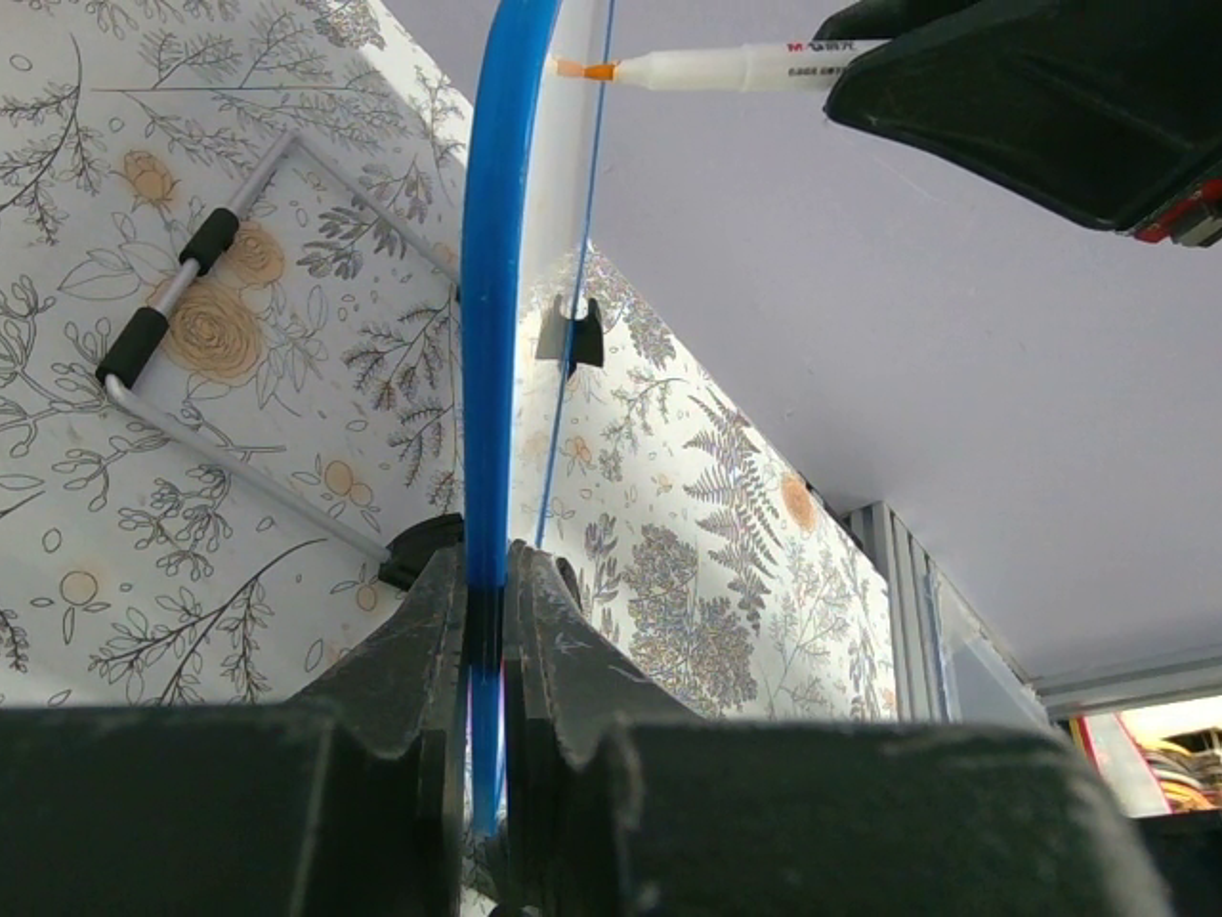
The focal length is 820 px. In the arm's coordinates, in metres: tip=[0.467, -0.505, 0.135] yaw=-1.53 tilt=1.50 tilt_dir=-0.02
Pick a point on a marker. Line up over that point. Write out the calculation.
Marker: pixel (799, 65)
Where the gripper would land: (208, 715)
Offset right in the image ≈ 0.020 m
Offset up in the image ≈ 0.100 m
Image right, in the arm's axes = (cos(yaw), sin(yaw)) = (cos(-1.53), sin(-1.53)) = (0.041, -0.999)
Image up, in the arm's axes = (-sin(yaw), cos(yaw)) = (0.999, 0.041)
Move = offset right × image right + offset up × image up = 0.020 × (0.041, -0.999) + 0.100 × (0.999, 0.041) = (0.101, -0.016) m
New position = tip + move = (0.467, -0.505) + (0.101, -0.016) = (0.568, -0.521) m
Length of the move = √(0.101² + (-0.016)²) = 0.102 m
Already lined up (within 0.02 m)? 0.102 ≥ 0.02, so no
